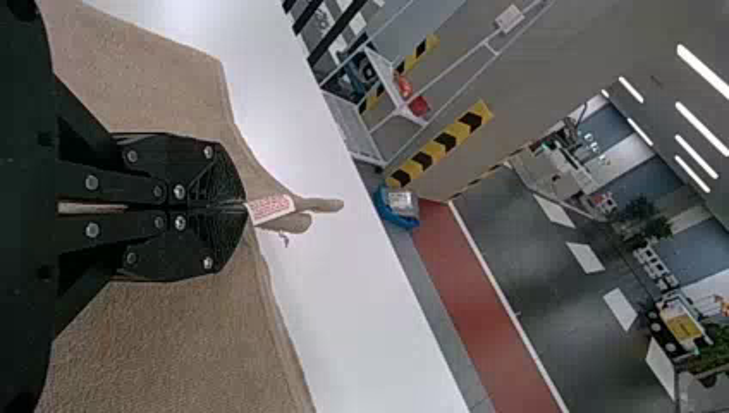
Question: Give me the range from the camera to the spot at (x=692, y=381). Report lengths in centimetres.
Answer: 613.0 cm

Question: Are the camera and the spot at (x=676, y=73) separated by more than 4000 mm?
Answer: yes

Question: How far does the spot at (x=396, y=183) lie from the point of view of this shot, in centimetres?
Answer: 247.8 cm

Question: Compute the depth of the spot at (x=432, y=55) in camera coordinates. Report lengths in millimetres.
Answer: 2368 mm

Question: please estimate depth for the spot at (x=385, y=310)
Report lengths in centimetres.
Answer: 42.9 cm

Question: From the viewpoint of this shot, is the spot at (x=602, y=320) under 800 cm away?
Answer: yes

